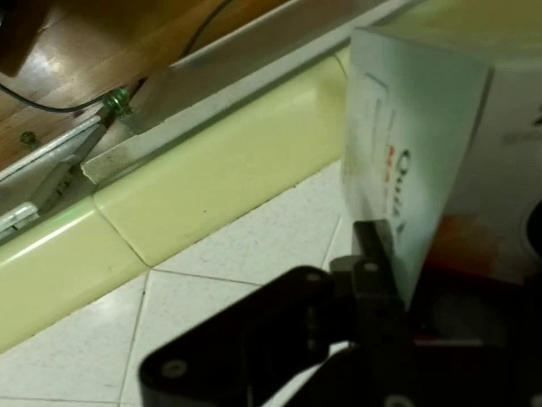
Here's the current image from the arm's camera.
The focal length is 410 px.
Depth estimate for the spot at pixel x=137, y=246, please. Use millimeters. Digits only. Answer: 250
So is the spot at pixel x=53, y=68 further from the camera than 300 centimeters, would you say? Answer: no
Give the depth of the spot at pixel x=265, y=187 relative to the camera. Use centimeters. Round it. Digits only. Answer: 25
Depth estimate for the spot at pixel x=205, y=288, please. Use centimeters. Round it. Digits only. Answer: 27
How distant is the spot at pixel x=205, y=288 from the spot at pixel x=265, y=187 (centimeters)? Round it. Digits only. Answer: 8
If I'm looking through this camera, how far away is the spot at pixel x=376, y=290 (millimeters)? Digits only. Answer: 111
